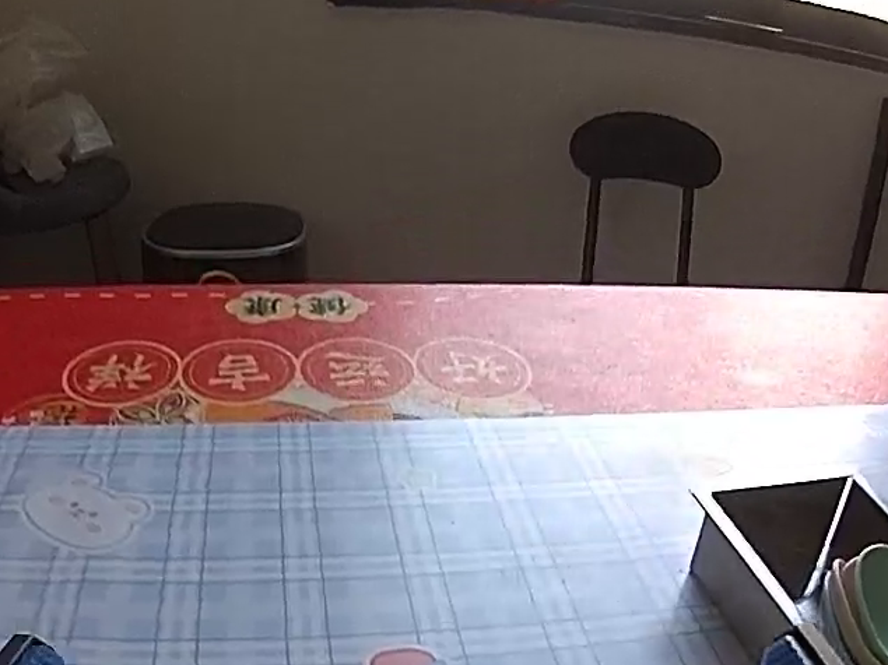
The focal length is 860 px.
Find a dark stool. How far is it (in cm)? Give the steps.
Pixel: (192, 239)
Edges: (143, 243), (305, 243)
Size in the image = 305 - 143 = 162 px
Actual size ~ 22.6 cm
Distance from the camera = focal length * actual size / size in the image = 860 * 22.6 / 162 = 120.0 cm
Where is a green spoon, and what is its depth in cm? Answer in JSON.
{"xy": [884, 580], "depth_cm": 30.4}
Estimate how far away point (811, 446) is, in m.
0.475
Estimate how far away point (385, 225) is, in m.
1.361
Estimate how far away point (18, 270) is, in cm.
113.9
